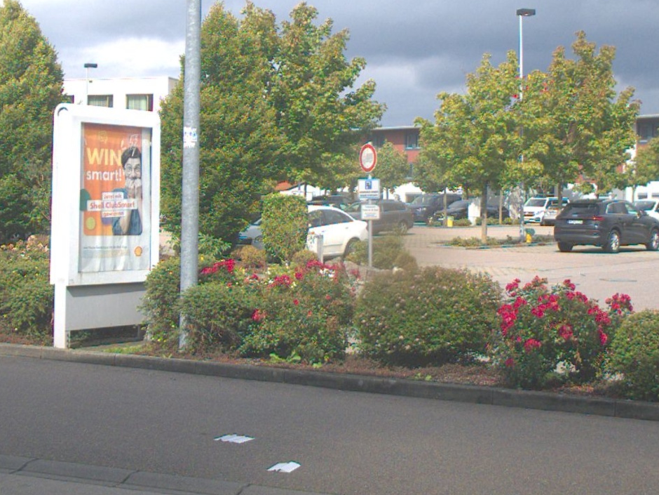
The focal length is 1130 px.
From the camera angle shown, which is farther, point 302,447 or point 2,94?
point 2,94

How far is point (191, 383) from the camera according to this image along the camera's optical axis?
10315 mm

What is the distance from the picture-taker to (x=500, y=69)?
3943cm

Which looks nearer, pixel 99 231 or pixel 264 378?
pixel 264 378

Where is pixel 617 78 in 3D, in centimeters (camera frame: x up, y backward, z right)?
(608, -4335, 1092)

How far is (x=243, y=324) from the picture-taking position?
11626 mm

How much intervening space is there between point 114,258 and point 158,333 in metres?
1.06

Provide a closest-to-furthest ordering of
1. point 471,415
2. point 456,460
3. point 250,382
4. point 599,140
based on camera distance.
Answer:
point 456,460 → point 471,415 → point 250,382 → point 599,140

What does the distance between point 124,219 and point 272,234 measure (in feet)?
38.3

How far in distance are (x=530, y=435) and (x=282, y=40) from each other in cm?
2398

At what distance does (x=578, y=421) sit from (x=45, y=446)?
3.92 meters

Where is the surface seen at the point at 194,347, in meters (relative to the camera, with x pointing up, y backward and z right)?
(-0.98, -11.62, -1.39)

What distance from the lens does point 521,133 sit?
42.1 m

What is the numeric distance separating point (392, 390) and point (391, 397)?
0.38ft

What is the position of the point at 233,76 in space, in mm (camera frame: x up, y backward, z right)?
(3853, -26712, -2268)

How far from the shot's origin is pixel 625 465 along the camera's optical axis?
704 cm

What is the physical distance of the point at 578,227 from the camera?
35940 mm

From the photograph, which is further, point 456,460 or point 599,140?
point 599,140

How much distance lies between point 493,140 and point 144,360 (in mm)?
27965

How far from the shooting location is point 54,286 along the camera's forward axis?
13.7 metres

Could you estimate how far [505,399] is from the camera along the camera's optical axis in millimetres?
9361

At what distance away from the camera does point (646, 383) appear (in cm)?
900

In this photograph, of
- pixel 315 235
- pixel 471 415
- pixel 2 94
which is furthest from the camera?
pixel 2 94
